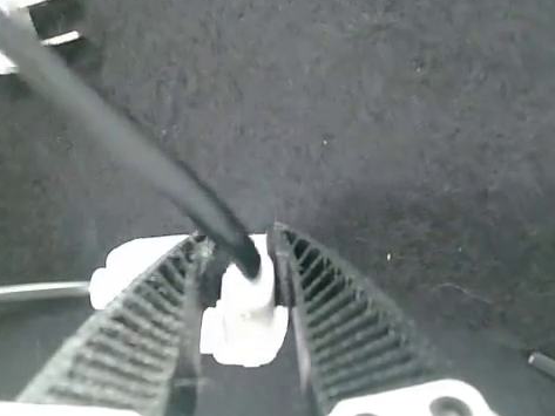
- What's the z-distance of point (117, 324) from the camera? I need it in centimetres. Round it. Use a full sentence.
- Looking through the camera, point (117, 324) is about 9 cm away.
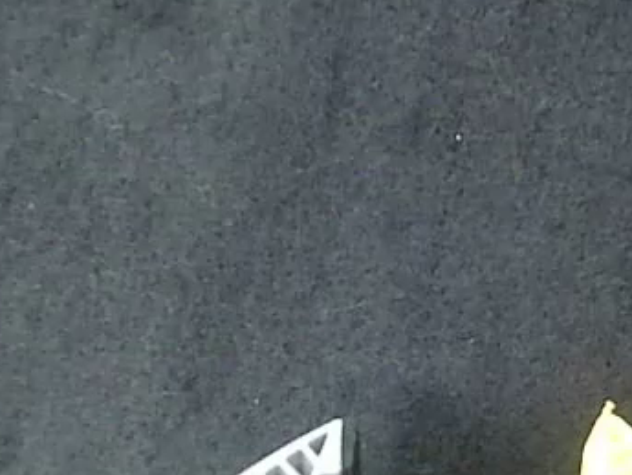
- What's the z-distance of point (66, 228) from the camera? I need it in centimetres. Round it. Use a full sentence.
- Looking through the camera, point (66, 228) is about 15 cm away.
